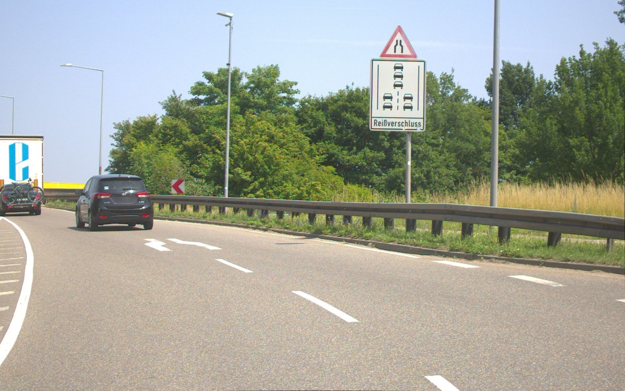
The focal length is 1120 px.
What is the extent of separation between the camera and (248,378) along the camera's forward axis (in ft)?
26.7

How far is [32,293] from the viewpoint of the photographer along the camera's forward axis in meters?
14.1

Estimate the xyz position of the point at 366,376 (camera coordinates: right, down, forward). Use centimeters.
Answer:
(41, 135, 820)

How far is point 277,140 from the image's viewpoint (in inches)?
2356

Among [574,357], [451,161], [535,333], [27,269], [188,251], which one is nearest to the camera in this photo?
[574,357]

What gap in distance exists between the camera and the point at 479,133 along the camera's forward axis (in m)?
73.9

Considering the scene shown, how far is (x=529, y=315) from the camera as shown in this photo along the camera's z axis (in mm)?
11291

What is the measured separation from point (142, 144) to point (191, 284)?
54.0 meters

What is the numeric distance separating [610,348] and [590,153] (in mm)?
57405

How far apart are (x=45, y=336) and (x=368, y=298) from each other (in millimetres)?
4030

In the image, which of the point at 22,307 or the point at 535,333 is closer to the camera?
the point at 535,333

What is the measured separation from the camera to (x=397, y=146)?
67.3 meters

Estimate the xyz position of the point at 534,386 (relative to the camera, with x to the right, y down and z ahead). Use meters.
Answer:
(1.56, 1.35, 7.78)

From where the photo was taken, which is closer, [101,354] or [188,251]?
[101,354]

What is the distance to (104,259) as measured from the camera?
19411mm

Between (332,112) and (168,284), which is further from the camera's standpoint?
(332,112)

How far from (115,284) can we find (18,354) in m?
5.57

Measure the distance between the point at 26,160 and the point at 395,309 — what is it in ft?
161

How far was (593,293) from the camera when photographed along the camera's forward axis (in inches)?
516

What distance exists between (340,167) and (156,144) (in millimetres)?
9985

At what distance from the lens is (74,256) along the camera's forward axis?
20203 mm

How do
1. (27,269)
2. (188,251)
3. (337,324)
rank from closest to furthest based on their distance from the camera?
(337,324), (27,269), (188,251)

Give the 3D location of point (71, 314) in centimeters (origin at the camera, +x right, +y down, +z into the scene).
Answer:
(-257, 132, 1201)
